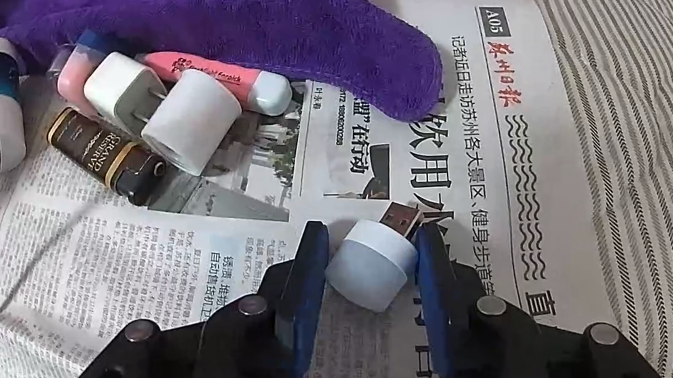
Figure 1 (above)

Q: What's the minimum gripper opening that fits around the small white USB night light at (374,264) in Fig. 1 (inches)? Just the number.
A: 0.9
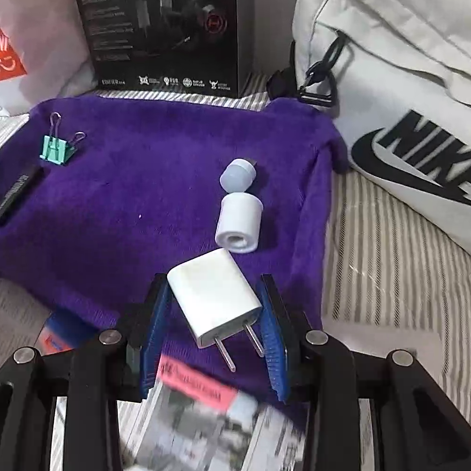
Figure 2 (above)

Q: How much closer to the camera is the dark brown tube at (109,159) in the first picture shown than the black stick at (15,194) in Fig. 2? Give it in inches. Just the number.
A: 4.3
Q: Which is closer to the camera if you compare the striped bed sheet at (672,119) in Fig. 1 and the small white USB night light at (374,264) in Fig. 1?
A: small white USB night light
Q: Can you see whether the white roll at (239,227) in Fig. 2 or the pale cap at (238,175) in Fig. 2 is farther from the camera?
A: pale cap
